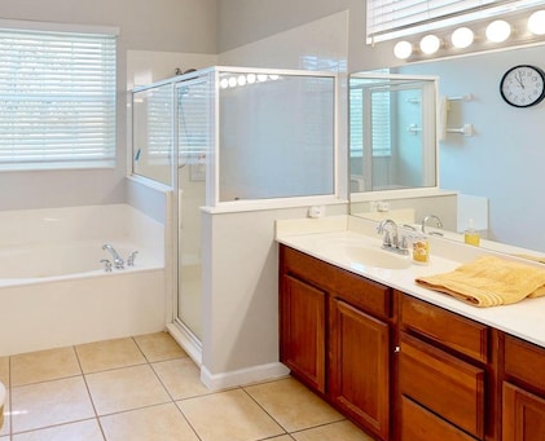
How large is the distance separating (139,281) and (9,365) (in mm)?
962

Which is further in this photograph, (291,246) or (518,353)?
(291,246)

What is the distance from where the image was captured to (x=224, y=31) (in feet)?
15.0

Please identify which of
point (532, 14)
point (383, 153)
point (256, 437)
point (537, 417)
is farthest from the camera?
point (383, 153)

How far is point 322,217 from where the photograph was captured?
3.05 m

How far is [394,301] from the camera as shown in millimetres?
2190

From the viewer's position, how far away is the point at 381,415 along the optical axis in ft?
7.55

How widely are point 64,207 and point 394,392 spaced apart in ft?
10.6

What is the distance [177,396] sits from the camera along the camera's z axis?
2.81 metres

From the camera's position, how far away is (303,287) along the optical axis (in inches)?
109

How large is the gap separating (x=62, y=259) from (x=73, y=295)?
93 centimetres

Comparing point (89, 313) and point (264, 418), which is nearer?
point (264, 418)

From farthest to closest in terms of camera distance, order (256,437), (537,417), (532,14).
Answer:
1. (256,437)
2. (532,14)
3. (537,417)

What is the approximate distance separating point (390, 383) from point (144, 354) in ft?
5.53

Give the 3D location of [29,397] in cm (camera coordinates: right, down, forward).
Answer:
(-131, 96, 270)

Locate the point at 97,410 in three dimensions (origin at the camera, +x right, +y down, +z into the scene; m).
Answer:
(-0.90, 0.98, 2.62)

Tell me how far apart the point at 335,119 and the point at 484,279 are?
1.43 m

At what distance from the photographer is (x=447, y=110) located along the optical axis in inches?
97.7

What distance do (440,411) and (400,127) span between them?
4.68 feet

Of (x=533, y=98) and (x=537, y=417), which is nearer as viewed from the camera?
(x=537, y=417)

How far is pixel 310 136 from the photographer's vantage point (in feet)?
10.6

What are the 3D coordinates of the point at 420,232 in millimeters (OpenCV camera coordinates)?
(730, 53, 2679)

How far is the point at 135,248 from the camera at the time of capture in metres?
4.16
